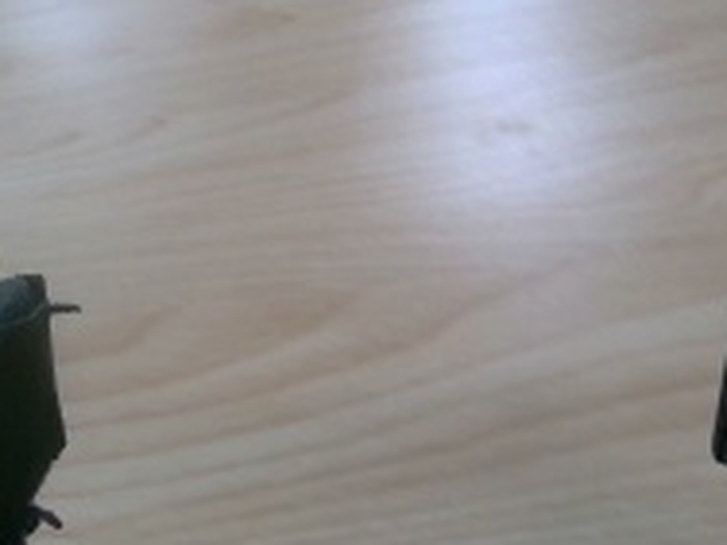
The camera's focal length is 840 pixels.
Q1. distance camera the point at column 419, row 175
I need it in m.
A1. 0.255m.

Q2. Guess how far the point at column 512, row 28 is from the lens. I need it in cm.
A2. 30.8cm.

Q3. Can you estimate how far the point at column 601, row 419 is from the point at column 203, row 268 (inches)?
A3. 4.6in.

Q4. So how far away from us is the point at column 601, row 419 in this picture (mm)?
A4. 186mm.

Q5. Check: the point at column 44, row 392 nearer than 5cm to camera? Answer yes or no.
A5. No.

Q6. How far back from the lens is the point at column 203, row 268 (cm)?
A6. 23.9cm.

